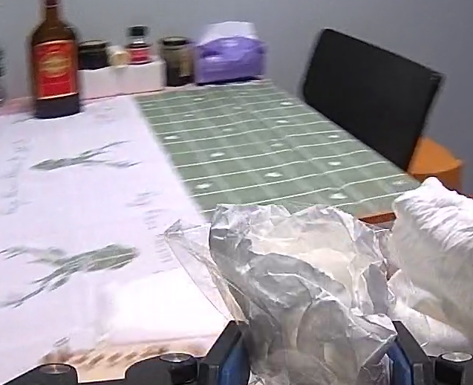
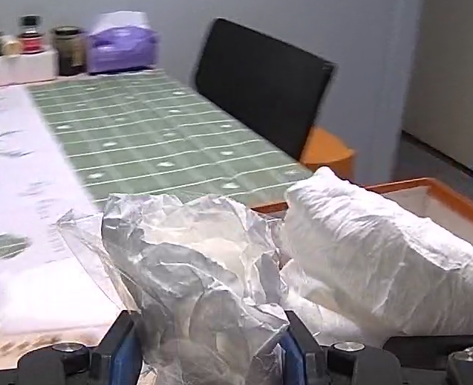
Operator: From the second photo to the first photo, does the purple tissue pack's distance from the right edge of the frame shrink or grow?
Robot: shrink
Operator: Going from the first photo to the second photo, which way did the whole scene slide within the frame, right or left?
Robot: left
